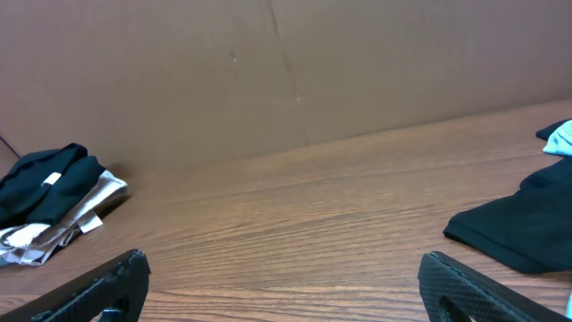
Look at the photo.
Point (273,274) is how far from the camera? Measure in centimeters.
Close to 34.4 cm.

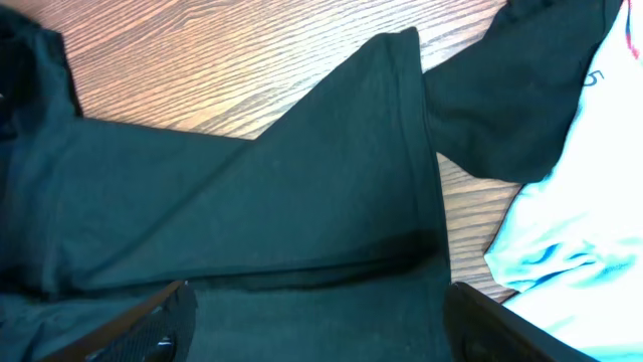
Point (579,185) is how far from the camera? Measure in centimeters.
Close to 21.8 cm.

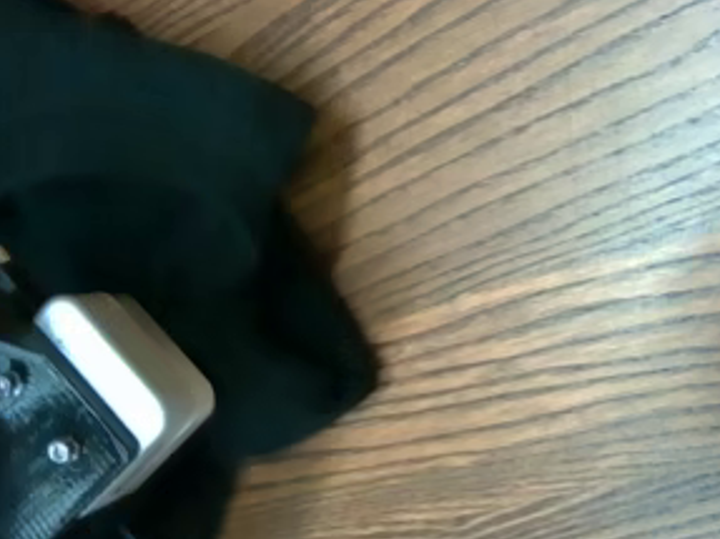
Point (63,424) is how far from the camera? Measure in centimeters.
Close to 20.2 cm.

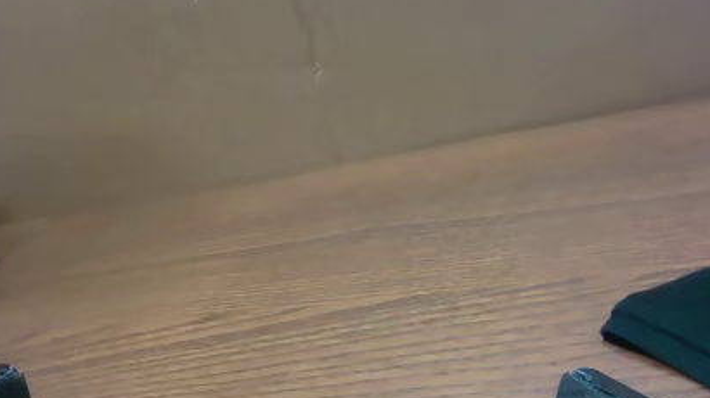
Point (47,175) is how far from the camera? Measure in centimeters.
Close to 68.6 cm.

